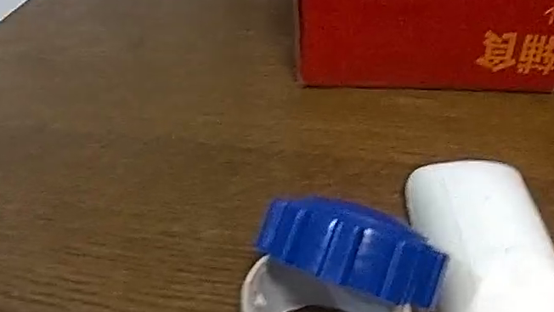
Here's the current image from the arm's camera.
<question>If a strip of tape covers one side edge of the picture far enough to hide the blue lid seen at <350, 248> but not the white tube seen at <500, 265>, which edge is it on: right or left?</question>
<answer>Left</answer>
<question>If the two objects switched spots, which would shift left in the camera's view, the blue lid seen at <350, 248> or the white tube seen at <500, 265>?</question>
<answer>The white tube</answer>
